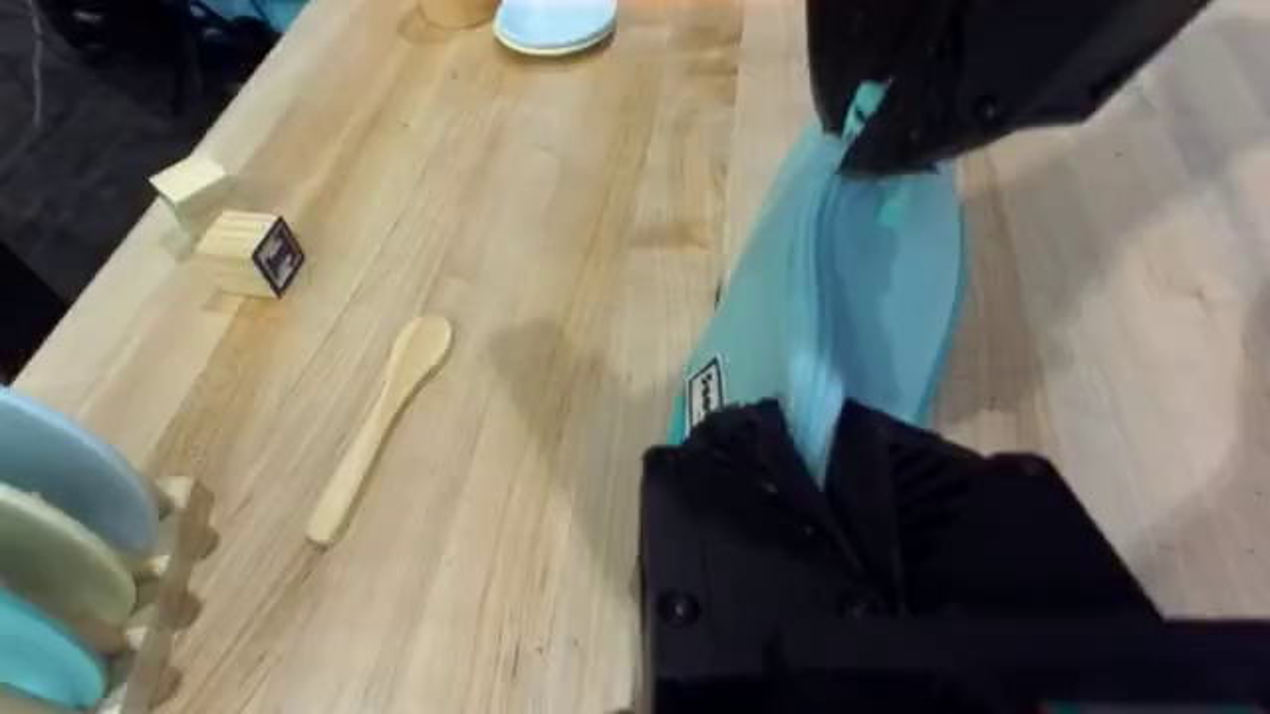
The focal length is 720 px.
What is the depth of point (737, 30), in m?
0.467
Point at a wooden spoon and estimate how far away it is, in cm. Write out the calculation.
Location: (421, 346)
Endpoints: (308, 536), (438, 318)
Apparent size = √((438 - 308)² + (536 - 318)²) = 254 px
Physical size ≈ 10.9 cm
Depth = focal length × physical size / apparent size = 720 × 10.9 / 254 = 30.9 cm
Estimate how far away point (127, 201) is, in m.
1.794
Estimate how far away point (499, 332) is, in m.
0.330
